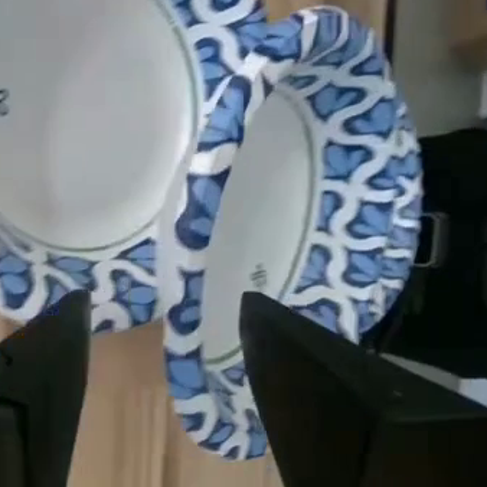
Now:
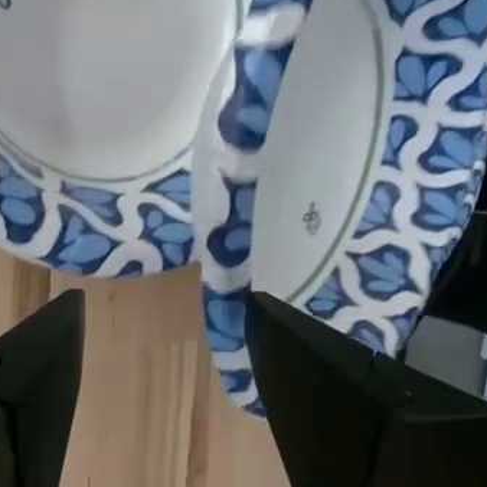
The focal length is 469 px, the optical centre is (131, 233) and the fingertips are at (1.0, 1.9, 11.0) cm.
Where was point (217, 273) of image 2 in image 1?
[175, 338]
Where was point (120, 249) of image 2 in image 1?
[95, 311]
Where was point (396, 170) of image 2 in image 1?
[328, 235]
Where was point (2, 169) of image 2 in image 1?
[1, 250]
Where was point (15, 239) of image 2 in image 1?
[10, 306]
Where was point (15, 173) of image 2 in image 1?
[11, 252]
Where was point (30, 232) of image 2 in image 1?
[23, 299]
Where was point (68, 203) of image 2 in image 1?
[53, 273]
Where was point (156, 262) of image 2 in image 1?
[125, 321]
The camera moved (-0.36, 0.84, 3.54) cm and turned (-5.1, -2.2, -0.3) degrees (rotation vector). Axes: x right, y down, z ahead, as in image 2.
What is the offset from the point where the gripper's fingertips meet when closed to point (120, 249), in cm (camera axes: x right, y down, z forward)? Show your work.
Same point in image 1: (95, 311)
Lens distortion: small
With the camera's turn undone = (95, 311) rotated by (5.1, 2.2, 0.3) degrees = (113, 268)
Shift in y = 268 − 249 = 19 px
Pixels from centre = 268 − 233 = 35 px
Depth = (focal length × move down − pixels from centre × move ahead) ÷ shift = (469 × 0.84 − 35 × 3.54) ÷ 19 = (393.96 − 123.9) ÷ 19 = 270.06 ÷ 19 = 14.2 cm
Right of the camera = (x − centre x) × depth ÷ focal length = (120 − 131) × 14.2 ÷ 469 = -0.3 cm
Down from the camera = (y − centre y) × depth ÷ focal length = (249 − 233) × 14.2 ÷ 469 = 0.5 cm
Offset = (right, down, depth) − fingertips = (-0.3, 0.5, 14.2) − (1.0, 1.9, 11.0) = (-1.3, -1.4, 3.2) cm
Would closing now pinch that exact spot? no
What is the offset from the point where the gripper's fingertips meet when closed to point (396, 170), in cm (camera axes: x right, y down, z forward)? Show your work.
Same point in image 1: (328, 235)
Lens distortion: small
With the camera's turn undone = (328, 235) rotated by (5.1, 2.2, 0.3) degrees = (350, 194)
Shift in x = 350 − 396 = -46 px
Pixels from centre = 350 − 131 = 219 px
Depth = (focal length × move right − pixels from centre × move ahead) ÷ shift = (469 × (-0.36) − 219 × 3.54) ÷ (-46) = (-168.84 − 775.26) ÷ (-46) = -944.1 ÷ (-46) = 20.5 cm
Right of the camera = (x − centre x) × depth ÷ focal length = (396 − 131) × 20.5 ÷ 469 = 11.6 cm
Down from the camera = (y − centre y) × depth ÷ focal length = (170 − 233) × 20.5 ÷ 469 = -2.8 cm
Offset = (right, down, depth) − fingertips = (11.6, -2.8, 20.5) − (1.0, 1.9, 11.0) = (10.6, -4.7, 9.5) cm
Would closing now pinch that exact spot? no
